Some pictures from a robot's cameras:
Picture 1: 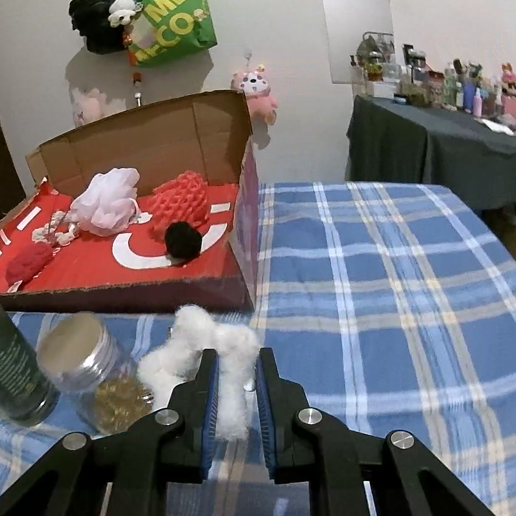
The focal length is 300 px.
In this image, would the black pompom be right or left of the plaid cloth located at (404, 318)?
left
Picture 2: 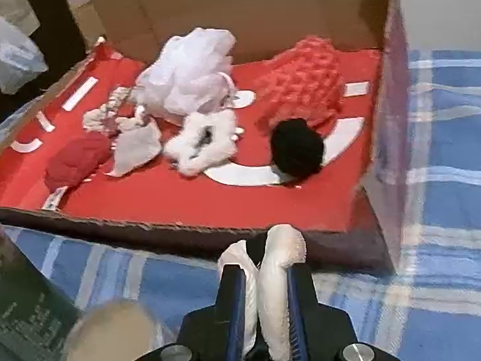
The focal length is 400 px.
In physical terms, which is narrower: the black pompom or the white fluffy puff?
the black pompom
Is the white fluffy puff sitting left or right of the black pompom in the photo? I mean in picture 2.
left
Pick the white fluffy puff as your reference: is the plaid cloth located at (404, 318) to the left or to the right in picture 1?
right
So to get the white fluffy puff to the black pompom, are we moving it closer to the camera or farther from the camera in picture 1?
farther
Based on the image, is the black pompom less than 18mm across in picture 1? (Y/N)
N
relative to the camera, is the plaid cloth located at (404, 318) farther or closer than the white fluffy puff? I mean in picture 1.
farther
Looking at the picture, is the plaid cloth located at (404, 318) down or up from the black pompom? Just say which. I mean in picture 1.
down
